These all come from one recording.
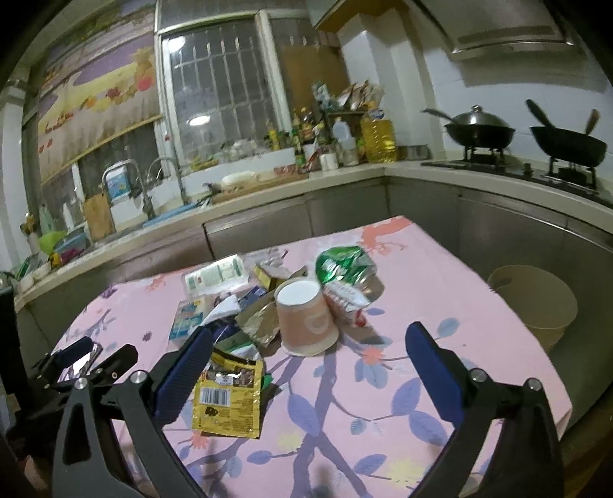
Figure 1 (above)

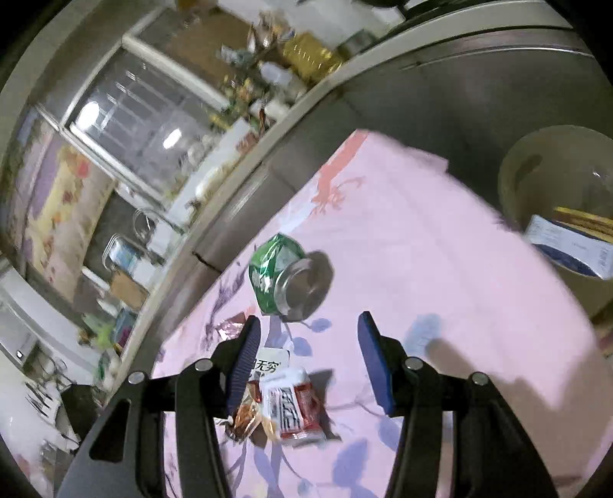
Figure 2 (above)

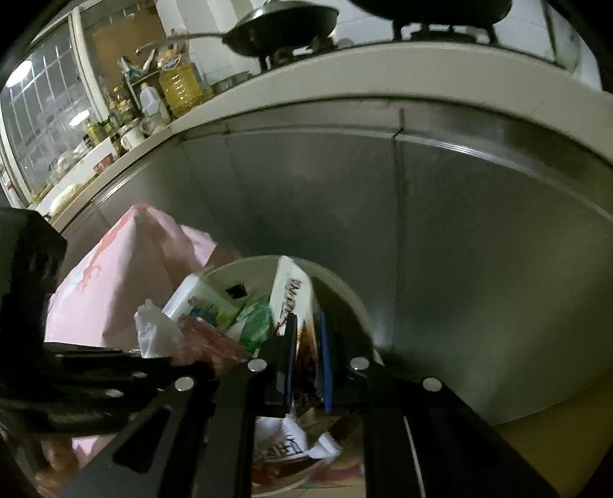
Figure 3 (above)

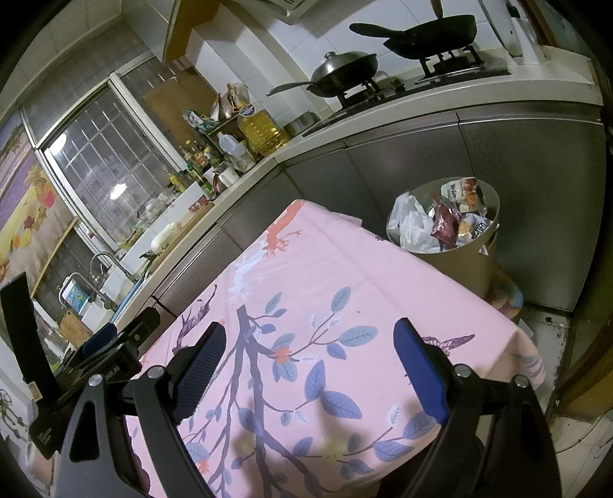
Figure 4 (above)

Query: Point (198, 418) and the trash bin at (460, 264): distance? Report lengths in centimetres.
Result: 48.3 cm
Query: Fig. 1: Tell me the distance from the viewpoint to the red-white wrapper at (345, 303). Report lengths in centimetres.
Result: 26.0 cm
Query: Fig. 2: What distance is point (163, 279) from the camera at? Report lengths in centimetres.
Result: 73.2 cm
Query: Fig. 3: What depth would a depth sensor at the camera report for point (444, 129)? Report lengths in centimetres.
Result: 14.0 cm
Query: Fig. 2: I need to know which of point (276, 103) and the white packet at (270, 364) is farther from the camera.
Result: point (276, 103)
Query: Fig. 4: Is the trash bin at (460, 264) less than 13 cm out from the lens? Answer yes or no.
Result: no
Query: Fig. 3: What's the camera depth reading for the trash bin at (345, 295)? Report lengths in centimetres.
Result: 14.9 cm
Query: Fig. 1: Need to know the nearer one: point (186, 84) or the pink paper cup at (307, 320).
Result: the pink paper cup at (307, 320)
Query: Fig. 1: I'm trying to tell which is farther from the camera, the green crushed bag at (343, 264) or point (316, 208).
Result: point (316, 208)
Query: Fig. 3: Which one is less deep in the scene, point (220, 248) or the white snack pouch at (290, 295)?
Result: the white snack pouch at (290, 295)
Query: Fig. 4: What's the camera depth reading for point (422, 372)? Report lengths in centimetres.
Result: 7.9 cm
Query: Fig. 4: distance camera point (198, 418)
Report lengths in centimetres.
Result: 29.8 cm
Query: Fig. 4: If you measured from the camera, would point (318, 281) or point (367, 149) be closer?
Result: point (318, 281)
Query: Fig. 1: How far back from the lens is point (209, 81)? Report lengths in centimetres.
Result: 109.5 cm
